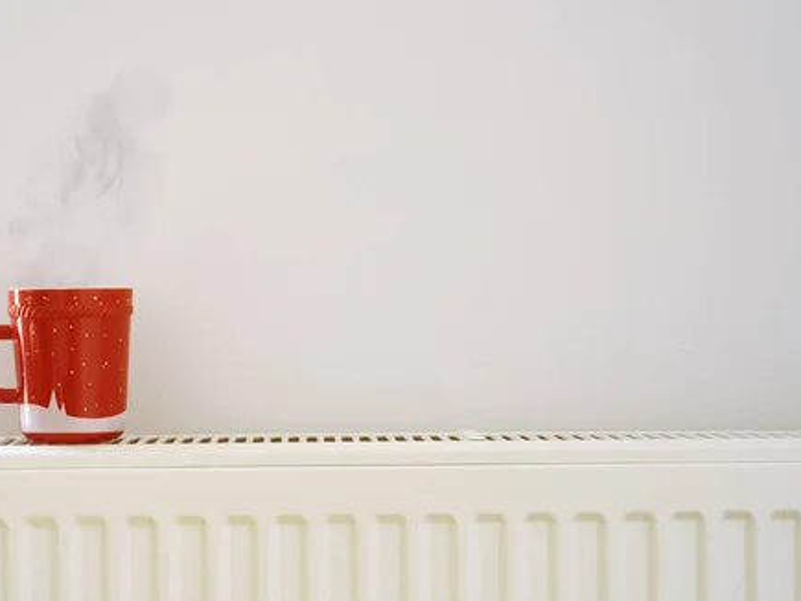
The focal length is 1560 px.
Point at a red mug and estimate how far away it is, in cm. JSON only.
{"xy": [63, 362], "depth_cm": 104.5}
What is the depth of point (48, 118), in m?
1.149
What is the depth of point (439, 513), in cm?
103.6
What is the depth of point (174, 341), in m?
1.149
